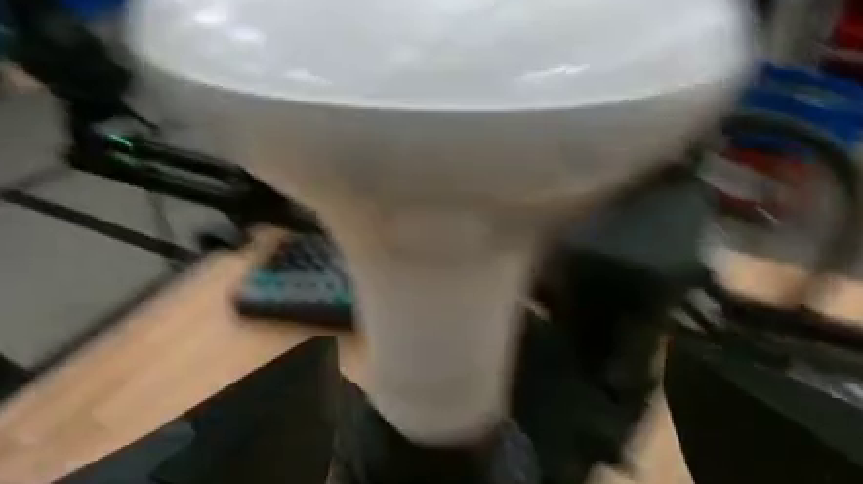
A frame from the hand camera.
[INFO] forward reach from fingertips to the dark socket @ x=432, y=483: 2 inches
[INFO] Cam-frame end effector up/down to face the dark socket @ x=432, y=483: down
[INFO] the dark socket @ x=432, y=483 side relative to gripper (left/right): left
